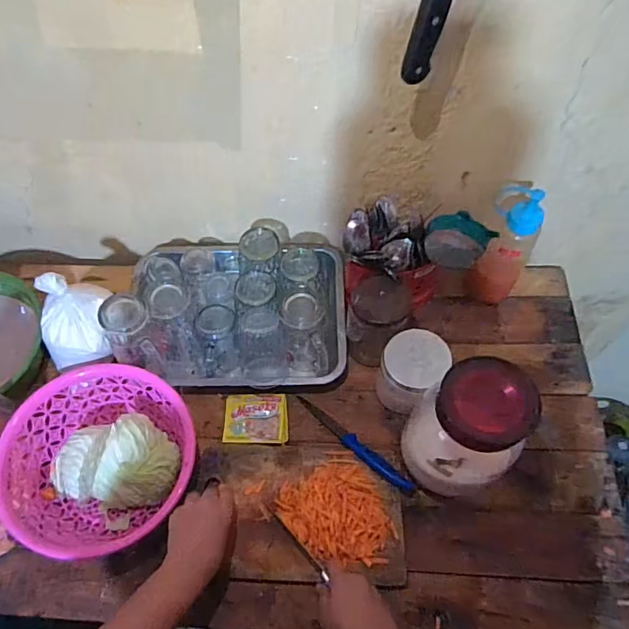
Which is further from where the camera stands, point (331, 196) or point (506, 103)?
point (331, 196)

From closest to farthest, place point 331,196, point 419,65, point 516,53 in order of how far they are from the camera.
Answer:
point 419,65
point 516,53
point 331,196

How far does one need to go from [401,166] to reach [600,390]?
48.54 inches

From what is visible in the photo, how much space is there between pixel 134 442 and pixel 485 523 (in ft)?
1.57

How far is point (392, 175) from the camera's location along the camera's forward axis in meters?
0.75

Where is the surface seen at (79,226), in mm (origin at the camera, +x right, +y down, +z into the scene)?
(-418, -150, 864)

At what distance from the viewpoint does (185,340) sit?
0.72 metres

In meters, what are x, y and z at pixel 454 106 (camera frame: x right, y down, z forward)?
(0.164, -0.243, 0.661)

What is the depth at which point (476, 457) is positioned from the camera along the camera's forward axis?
23.68 inches

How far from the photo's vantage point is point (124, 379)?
69.3cm

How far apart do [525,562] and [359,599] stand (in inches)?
9.72

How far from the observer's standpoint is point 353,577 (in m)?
0.54

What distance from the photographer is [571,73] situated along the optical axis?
2.078 feet

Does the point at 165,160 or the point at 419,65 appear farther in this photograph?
the point at 165,160

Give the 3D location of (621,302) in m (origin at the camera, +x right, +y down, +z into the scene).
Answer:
(0.545, -0.011, 0.958)

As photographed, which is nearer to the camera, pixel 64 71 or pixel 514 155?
pixel 64 71

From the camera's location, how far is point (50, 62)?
612mm

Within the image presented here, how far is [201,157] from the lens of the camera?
2.442 ft

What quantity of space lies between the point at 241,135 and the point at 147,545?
1.919ft

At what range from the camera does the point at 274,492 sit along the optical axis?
2.137ft

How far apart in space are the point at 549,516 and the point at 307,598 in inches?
13.34

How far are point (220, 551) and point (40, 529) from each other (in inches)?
10.10

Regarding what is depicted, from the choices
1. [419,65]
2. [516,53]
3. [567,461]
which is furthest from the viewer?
[567,461]
